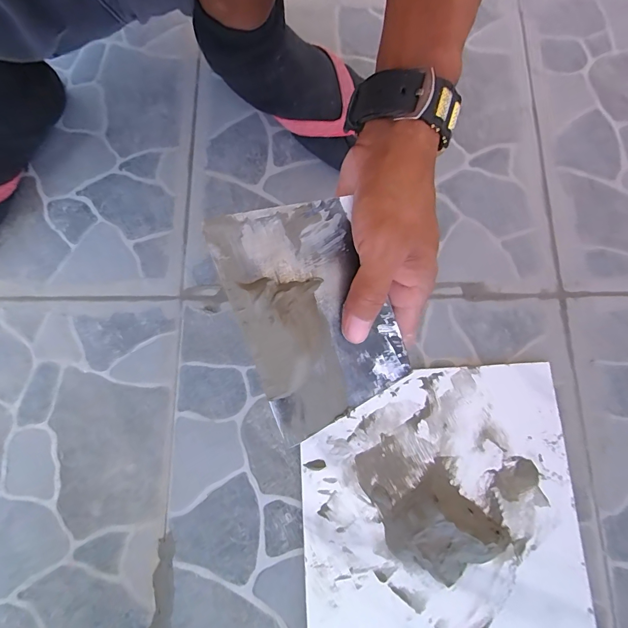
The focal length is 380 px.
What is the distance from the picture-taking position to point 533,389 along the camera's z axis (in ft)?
1.217

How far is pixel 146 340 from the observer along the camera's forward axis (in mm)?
394

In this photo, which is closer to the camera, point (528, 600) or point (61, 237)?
point (528, 600)

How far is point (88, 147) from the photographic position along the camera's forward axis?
1.462 feet

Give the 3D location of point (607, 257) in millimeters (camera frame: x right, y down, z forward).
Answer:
(315, -60, 405)

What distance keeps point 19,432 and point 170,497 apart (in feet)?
0.547

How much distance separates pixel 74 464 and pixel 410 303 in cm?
35.6

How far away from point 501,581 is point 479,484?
0.080 meters

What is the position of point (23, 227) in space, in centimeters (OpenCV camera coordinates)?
(-32.8, -9.7, 42.4)

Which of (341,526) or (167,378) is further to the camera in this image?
(167,378)

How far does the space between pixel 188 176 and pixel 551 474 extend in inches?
19.12

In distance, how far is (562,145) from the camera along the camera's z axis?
426mm

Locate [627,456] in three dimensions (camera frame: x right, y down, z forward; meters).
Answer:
(0.303, 0.137, 0.364)

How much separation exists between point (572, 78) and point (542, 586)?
543 mm

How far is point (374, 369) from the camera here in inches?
9.65

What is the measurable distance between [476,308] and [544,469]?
0.163m

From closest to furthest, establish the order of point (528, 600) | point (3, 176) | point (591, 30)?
1. point (528, 600)
2. point (3, 176)
3. point (591, 30)

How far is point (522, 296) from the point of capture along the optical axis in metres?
0.394

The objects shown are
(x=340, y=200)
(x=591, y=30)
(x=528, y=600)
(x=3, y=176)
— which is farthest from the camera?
(x=591, y=30)

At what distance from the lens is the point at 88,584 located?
343 mm

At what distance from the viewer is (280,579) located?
34.5cm

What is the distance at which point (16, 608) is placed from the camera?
0.341 metres

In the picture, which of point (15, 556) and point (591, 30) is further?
point (591, 30)
